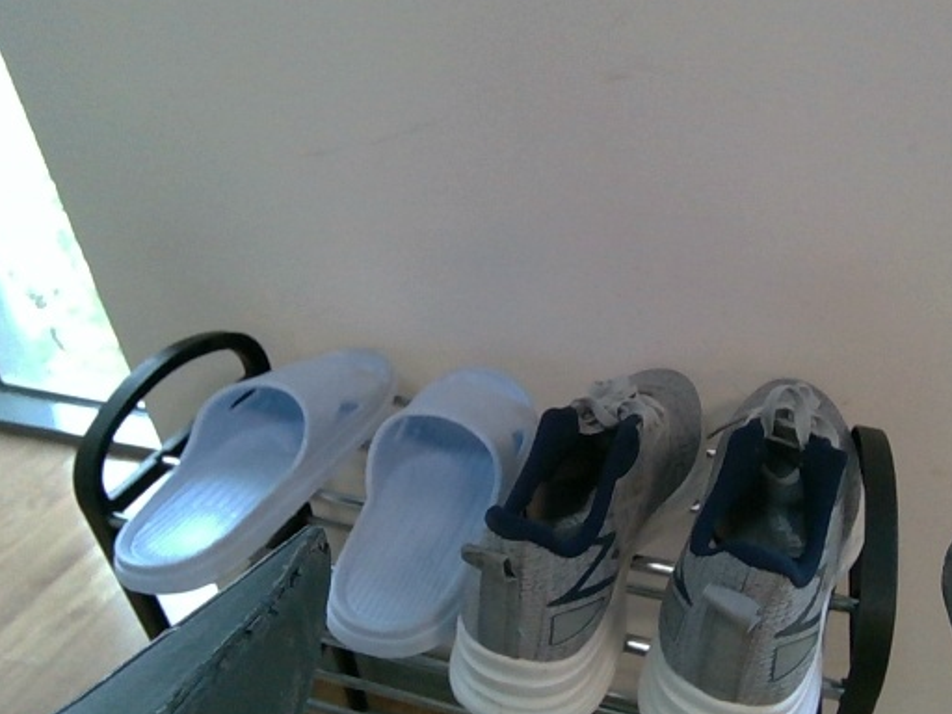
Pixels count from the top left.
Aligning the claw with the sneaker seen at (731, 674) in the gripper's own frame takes 5.8 cm to the right and 19.6 cm down.
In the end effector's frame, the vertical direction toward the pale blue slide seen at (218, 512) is down.
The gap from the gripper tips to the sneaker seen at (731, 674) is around 24.6 cm.
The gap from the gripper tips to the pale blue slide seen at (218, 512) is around 41.7 cm.
